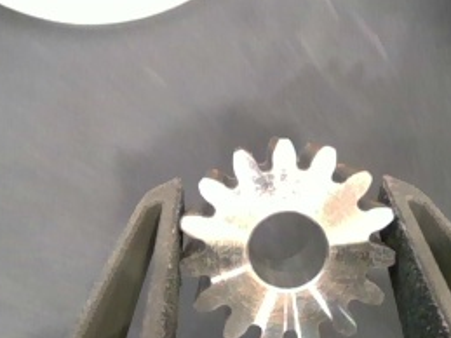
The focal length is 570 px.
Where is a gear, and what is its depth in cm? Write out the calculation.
Location: (296, 190)
Opposite edges: (283, 139), (291, 329)
Size in the image = √((291 - 283)² + (329 - 139)²) = 190 px
True size ≈ 3.7 cm
Depth = focal length · true size / size in the image = 570 · 3.7 / 190 = 11.1 cm
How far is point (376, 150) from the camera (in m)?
0.184
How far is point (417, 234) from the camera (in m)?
0.099
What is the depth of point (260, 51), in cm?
18.2
